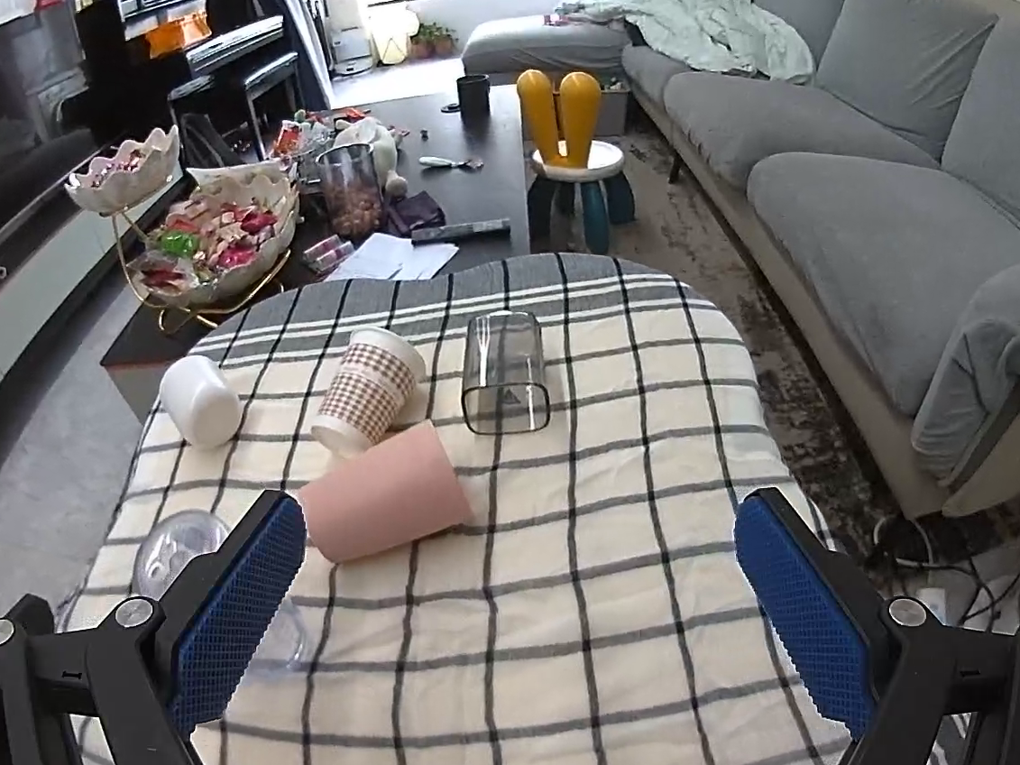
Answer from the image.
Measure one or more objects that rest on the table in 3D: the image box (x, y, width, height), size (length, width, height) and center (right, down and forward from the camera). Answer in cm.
gray transparent glass: [462, 311, 88, 124], [7.9, 7.1, 5.6], [-0.6, -0.6, 44.9] cm

